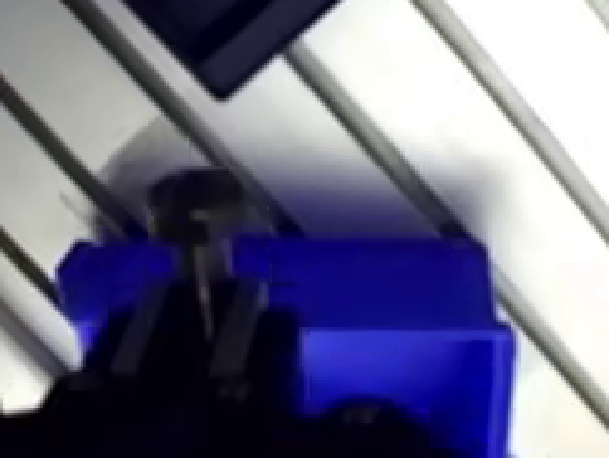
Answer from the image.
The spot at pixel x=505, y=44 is 0 millimeters above the tabletop.
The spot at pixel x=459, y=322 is 66 millimeters above the tabletop.
